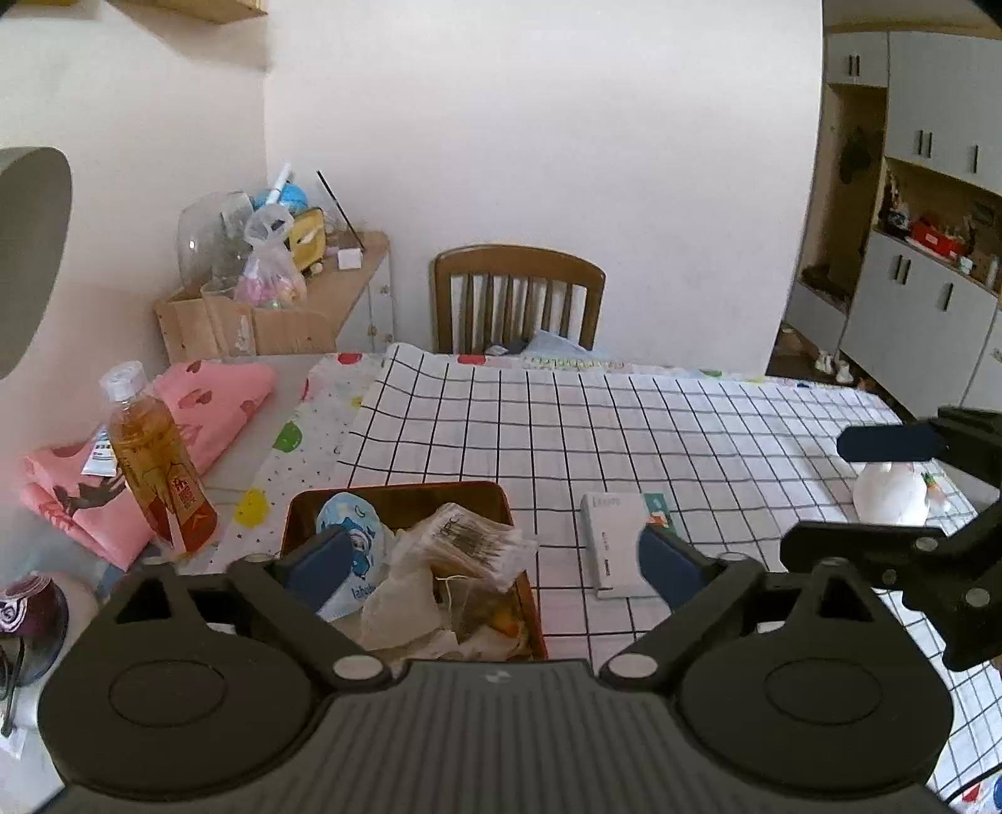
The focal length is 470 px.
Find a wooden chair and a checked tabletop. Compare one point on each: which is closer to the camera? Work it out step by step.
Wooden chair: pixel (520, 298), depth ≈ 127.2 cm
Checked tabletop: pixel (626, 439), depth ≈ 55.8 cm
Comparison: 55.8 < 127.2
Closer to the camera: checked tabletop
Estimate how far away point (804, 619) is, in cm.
6.1
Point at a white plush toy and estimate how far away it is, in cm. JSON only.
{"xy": [889, 495], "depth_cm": 38.2}
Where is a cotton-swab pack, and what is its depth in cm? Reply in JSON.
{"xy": [479, 545], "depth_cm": 31.5}
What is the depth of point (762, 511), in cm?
45.7
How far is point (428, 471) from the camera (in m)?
0.499
